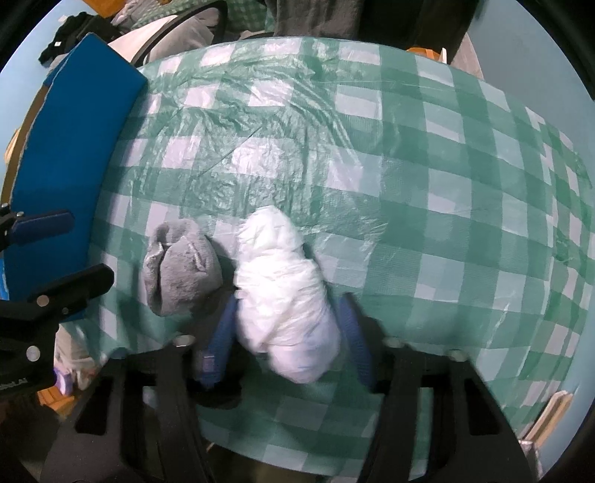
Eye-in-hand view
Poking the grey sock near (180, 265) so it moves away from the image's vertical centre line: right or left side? right
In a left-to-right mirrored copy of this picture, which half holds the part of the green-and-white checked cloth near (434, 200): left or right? left
